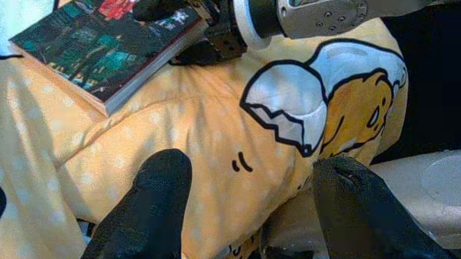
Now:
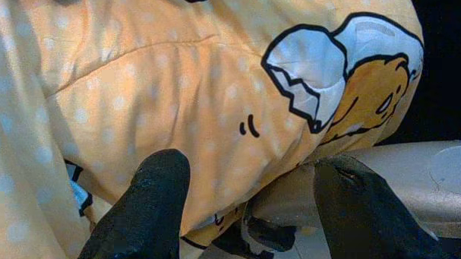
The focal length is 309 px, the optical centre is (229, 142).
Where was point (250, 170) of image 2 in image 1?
[250, 201]
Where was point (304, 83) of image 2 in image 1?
[285, 113]
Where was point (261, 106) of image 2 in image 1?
[248, 142]
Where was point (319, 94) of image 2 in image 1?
[302, 120]
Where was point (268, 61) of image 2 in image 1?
[247, 101]
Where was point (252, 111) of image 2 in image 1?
[241, 148]
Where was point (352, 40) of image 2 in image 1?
[325, 66]
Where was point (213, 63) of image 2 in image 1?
[198, 112]
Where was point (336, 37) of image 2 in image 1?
[310, 66]
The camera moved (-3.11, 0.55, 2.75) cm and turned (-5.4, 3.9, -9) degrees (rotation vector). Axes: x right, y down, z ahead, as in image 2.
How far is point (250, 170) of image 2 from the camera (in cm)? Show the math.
Same point in image 1: (250, 201)
Lens distortion: small
Without the rotation = (250, 201) rotated by (5.4, -3.9, 9) degrees = (222, 172)
Disparity in x = 222 - 250 = -28 px
Pixels from centre = 222 - 229 = -7 px
Depth = (focal length * move right - pixels from centre * move ahead) / disparity = (309 * (-3.11) - (-7) * 2.75) / (-28) = (-960.99 - (-19.25)) / (-28) = -941.74 / (-28) = 33.6 cm
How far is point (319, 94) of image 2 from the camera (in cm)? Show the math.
Same point in image 1: (302, 120)
Lens distortion: small
Without the rotation = (302, 120) rotated by (5.4, -3.9, 9) degrees = (286, 101)
Disparity in x = 286 - 319 = -33 px
Pixels from centre = 286 - 229 = 57 px
Depth = (focal length * move right - pixels from centre * move ahead) / disparity = (309 * (-3.11) - 57 * 2.75) / (-33) = (-960.99 - 156.75) / (-33) = -1117.74 / (-33) = 33.9 cm
